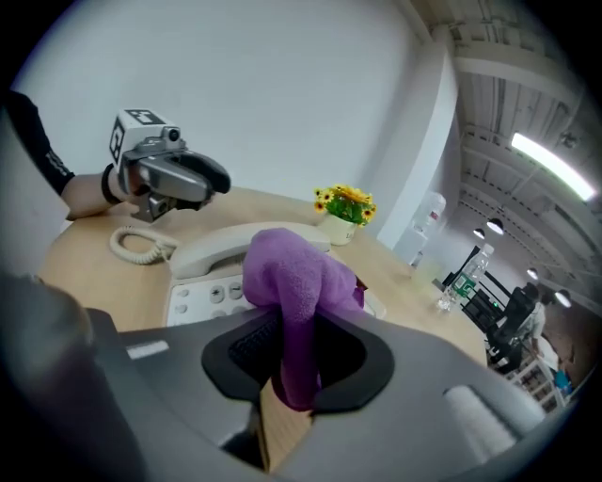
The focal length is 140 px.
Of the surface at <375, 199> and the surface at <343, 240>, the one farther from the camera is the surface at <375, 199>.
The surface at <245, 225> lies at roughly 0.165 metres from the camera.
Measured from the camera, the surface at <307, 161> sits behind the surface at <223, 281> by 0.552 metres.
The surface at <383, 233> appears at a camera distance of 1.010 metres.
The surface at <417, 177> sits 0.853 metres from the camera.
